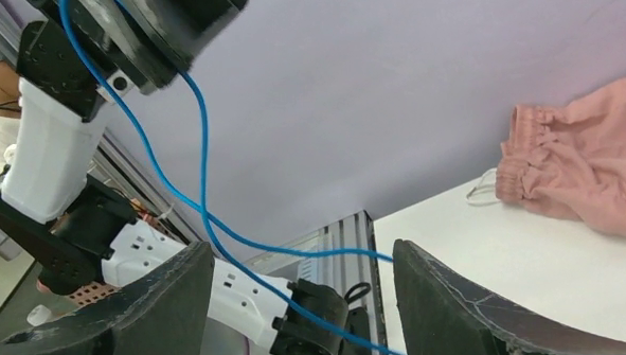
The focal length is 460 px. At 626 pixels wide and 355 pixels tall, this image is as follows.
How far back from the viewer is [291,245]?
0.831m

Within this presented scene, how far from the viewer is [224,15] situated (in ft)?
0.611

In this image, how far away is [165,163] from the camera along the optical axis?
2.485 feet

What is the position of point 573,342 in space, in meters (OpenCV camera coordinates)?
(0.039, 0.025, 0.067)

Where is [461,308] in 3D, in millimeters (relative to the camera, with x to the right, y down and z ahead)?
(29, 25, 88)

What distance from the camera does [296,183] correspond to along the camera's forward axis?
0.775 m

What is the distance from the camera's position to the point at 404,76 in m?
0.670

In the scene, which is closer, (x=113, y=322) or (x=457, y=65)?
(x=113, y=322)

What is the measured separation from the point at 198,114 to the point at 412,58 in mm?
329

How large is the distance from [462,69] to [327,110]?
0.202 meters

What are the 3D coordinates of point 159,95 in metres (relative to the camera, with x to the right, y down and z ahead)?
(-0.232, -0.123, 0.691)

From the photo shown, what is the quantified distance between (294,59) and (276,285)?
332 millimetres

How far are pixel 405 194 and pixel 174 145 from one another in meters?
0.391

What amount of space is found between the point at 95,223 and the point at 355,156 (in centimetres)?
41.2

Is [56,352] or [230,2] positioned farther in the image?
[230,2]

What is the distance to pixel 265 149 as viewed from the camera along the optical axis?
2.430 feet

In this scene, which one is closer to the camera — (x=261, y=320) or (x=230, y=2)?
(x=230, y=2)

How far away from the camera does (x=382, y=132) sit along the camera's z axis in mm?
718

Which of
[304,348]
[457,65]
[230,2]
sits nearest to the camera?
[230,2]

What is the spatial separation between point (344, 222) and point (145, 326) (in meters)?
0.722

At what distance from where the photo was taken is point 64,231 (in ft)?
1.465

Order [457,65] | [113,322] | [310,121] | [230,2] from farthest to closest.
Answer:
[310,121], [457,65], [230,2], [113,322]

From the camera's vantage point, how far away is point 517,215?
1.996ft
